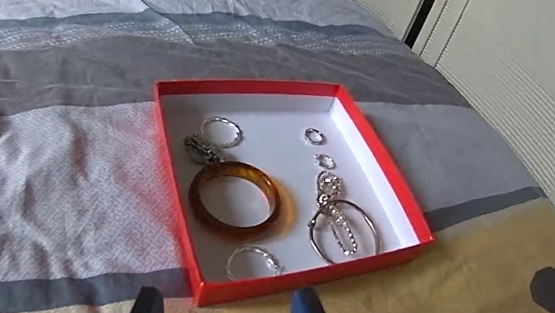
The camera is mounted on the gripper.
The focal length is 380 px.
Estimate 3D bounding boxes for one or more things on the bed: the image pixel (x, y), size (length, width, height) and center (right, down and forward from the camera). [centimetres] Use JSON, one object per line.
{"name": "red box", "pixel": [274, 115], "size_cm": [21.9, 21.4, 3.3], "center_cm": [1.1, 1.4, 33.5]}

